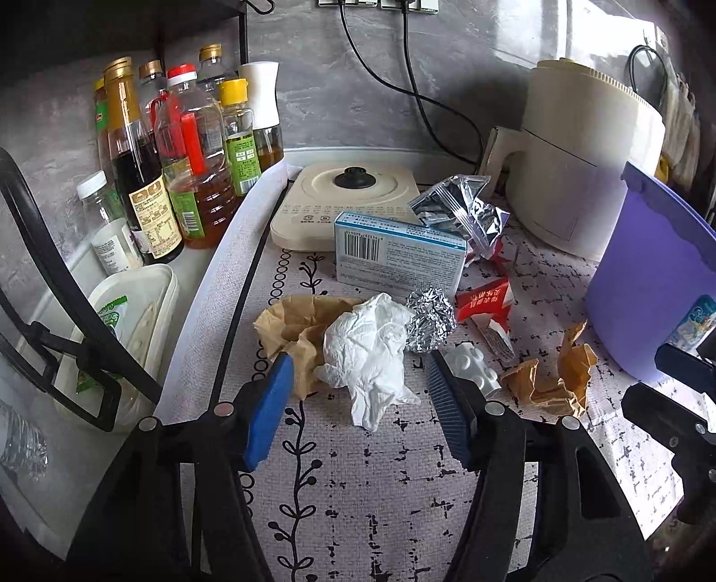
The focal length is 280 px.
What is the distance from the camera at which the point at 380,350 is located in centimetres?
16.3

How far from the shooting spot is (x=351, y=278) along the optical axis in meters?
0.246

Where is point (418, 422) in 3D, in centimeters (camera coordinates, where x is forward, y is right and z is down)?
(16.0, 4.0, 8.8)

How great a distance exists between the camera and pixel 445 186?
18.0 centimetres

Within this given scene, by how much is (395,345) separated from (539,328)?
15.1cm

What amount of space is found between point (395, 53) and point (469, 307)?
0.383 m

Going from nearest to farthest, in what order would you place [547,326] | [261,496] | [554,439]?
[554,439] < [261,496] < [547,326]

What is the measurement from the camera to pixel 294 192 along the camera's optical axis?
1.096 feet

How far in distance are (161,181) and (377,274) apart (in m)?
0.254

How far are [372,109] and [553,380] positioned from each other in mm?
431

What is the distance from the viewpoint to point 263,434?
0.076 metres

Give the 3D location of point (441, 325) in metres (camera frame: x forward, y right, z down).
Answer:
(0.186, 0.059, 0.027)

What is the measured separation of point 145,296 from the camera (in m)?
0.216

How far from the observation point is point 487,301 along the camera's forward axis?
8.30 inches

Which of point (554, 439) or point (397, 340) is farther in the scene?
point (397, 340)

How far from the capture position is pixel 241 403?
8.0 cm

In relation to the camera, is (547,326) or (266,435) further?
(547,326)

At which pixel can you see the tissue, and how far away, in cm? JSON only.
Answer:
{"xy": [367, 349], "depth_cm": 16.0}
